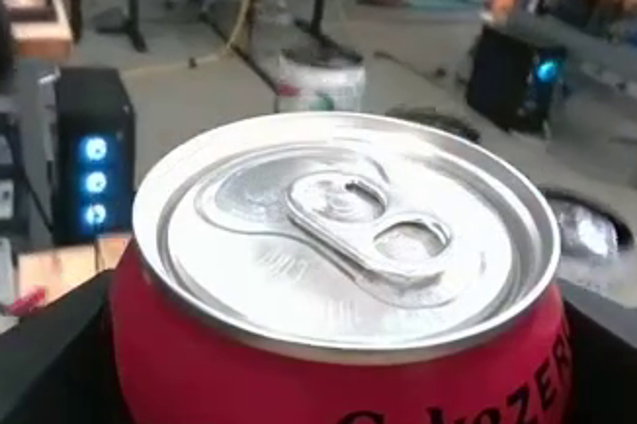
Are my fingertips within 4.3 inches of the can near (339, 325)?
Yes.
